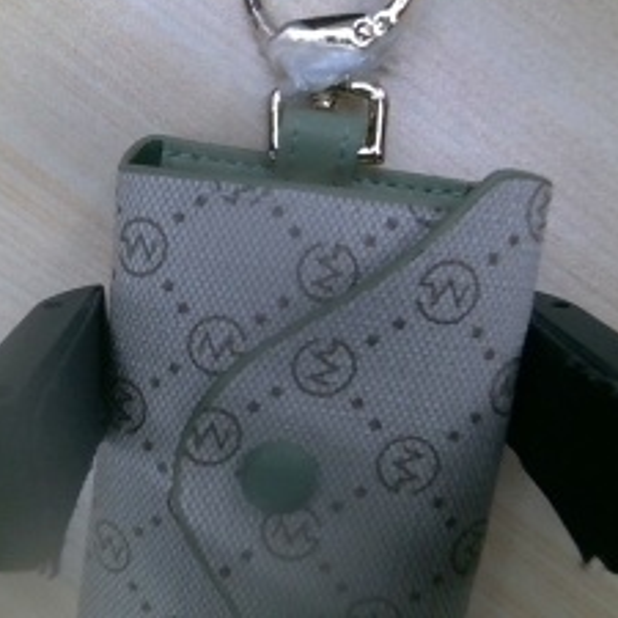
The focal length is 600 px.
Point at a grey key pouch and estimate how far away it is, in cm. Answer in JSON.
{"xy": [322, 281], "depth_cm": 7.0}
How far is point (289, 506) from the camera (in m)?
0.07
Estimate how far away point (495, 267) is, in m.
0.08
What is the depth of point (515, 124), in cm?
9.8
